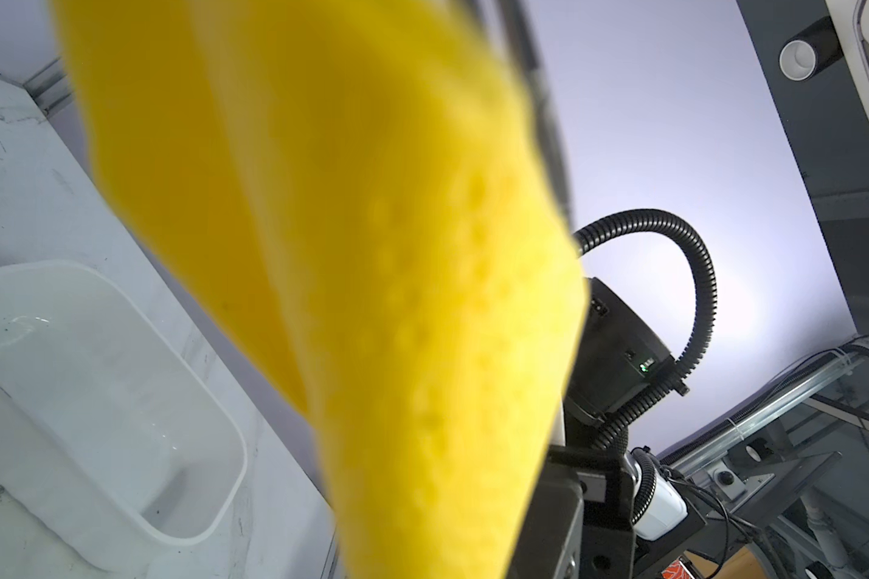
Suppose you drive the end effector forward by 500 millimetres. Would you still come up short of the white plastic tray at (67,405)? no
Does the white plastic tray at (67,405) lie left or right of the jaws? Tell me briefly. Left, that's it.
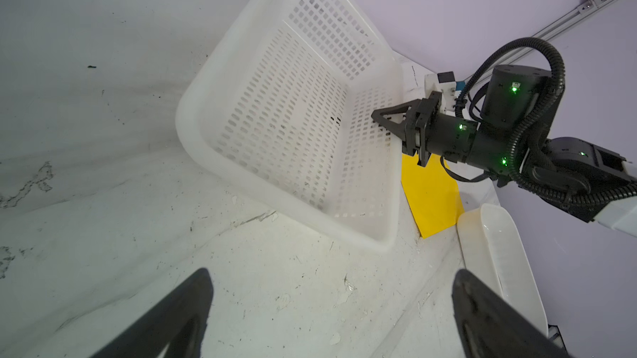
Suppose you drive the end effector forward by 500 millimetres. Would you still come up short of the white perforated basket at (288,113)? no
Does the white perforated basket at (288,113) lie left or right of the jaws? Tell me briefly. Left, that's it.
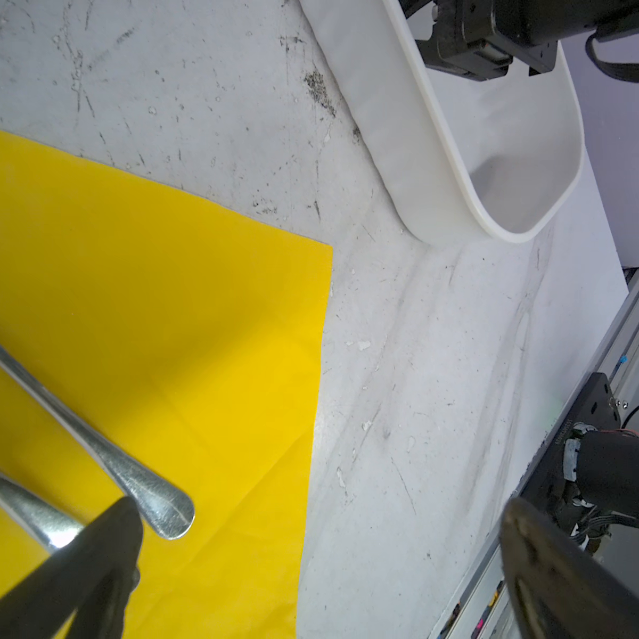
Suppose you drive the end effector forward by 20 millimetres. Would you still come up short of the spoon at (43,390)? yes
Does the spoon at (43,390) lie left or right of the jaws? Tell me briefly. Left, that's it.
